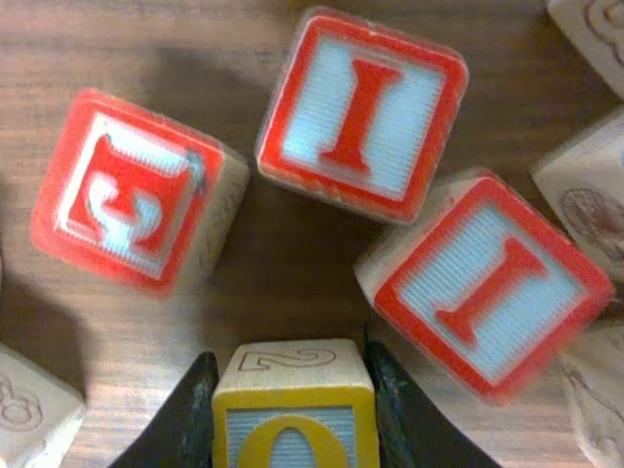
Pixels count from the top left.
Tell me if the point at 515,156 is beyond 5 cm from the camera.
Yes

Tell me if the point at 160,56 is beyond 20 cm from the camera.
No

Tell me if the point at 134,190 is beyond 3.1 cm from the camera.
Yes

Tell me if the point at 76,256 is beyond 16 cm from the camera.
No

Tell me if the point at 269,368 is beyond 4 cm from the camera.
Yes

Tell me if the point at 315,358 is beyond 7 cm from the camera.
Yes

